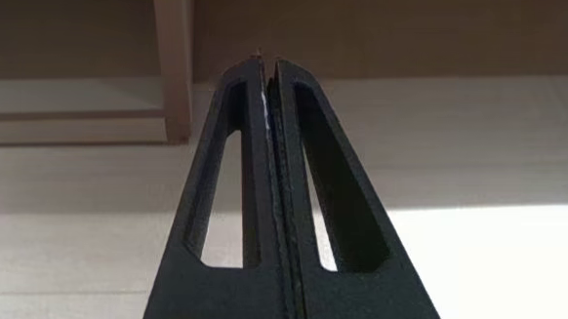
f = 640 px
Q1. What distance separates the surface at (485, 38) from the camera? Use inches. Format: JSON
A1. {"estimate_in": 46.3}

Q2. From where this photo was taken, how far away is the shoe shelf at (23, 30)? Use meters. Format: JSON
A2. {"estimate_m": 1.023}

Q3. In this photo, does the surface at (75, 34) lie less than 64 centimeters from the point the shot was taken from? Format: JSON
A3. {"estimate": false}

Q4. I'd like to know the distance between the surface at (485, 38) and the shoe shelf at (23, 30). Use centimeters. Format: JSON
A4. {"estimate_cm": 81.5}

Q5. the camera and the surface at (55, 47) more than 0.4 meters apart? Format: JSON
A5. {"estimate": true}

